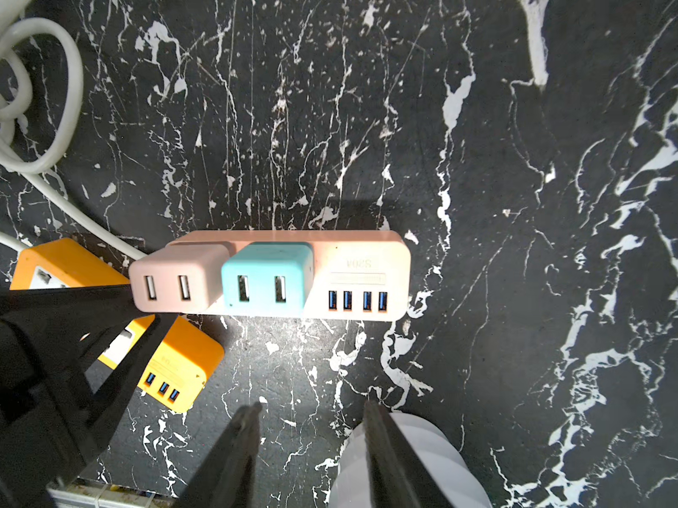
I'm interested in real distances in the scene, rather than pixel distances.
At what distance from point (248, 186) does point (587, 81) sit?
8.30 inches

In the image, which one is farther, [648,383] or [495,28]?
[648,383]

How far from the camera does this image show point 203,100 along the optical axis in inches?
7.20

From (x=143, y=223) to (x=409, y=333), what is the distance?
0.711ft

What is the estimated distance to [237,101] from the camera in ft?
0.598

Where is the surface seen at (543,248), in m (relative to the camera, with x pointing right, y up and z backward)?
(0.133, 0.003, -0.202)

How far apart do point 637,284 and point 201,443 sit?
362 millimetres

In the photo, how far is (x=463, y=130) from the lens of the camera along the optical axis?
0.185 meters

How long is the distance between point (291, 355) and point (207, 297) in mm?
103

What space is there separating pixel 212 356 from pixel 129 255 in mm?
99

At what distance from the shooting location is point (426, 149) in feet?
0.616

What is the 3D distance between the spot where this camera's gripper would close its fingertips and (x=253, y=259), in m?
0.078

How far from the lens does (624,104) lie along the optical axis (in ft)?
0.591

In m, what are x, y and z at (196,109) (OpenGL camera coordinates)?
(-0.096, 0.091, -0.184)

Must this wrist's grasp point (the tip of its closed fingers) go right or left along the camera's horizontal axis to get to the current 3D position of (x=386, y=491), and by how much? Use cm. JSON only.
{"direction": "right", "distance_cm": 2.1}

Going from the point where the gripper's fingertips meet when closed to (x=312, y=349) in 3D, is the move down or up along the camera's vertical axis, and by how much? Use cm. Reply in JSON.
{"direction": "down", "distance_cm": 2.0}

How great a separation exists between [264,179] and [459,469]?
22.3 cm

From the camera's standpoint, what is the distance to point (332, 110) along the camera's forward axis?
7.20 inches

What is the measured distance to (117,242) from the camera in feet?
0.678

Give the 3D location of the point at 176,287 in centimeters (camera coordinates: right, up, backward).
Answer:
(-8.9, -1.7, -14.8)

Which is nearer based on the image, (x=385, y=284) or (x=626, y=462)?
(x=385, y=284)

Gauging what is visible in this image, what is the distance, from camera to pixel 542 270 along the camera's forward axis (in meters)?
0.206

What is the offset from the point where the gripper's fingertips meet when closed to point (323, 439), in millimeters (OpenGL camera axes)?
(-6, -101, -155)

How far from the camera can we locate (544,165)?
0.621ft

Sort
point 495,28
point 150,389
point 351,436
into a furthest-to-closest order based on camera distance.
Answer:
point 351,436, point 150,389, point 495,28

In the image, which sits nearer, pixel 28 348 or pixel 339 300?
pixel 28 348

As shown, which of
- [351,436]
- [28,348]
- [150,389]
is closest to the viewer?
[28,348]
